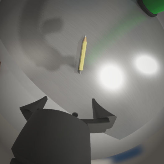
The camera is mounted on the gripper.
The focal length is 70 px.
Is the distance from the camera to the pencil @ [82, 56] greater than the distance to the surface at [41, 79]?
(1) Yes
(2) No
2

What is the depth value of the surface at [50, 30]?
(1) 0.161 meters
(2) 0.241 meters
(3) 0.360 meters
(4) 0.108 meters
1

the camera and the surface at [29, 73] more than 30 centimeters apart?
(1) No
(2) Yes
1

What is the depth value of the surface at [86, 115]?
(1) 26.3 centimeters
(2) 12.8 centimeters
1

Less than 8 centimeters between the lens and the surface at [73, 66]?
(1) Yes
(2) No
2

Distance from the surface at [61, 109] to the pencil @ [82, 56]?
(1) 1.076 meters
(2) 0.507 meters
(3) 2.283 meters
1

